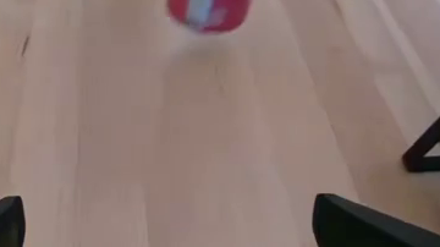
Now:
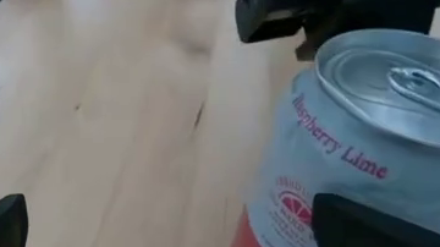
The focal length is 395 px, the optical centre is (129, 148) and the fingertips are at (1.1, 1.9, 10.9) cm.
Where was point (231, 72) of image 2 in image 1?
[53, 0]
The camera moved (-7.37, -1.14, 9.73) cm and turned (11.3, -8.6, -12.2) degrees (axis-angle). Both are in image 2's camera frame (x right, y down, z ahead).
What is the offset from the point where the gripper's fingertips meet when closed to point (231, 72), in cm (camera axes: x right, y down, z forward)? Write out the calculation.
In image 1: (53, 0)
Lens distortion: small
With the camera's turn undone = (53, 0) rotated by (-11.3, 8.6, 12.2) degrees = (138, 79)
Disparity in x = 138 - 231 = -93 px
Pixels from centre = 138 - 129 = 9 px
Depth = (focal length * move right - pixels from centre * move ahead) / disparity = (395 * (-7.37) - 9 * 9.73) / (-93) = (-2911.15 - 87.57) / (-93) = -2998.72 / (-93) = 32.2 cm
Right of the camera = (x - centre x) * depth / focal length = (231 - 129) * 32.2 / 395 = 8.3 cm
Down from the camera = (y - centre y) * depth / focal length = (72 - 148) * 32.2 / 395 = -6.2 cm
From the fingertips = (right, down, depth) - fingertips = (8.3, -6.2, 32.2) - (1.1, 1.9, 10.9) = (7.2, -8.1, 21.3) cm
Would the fingertips close on that exact spot? no
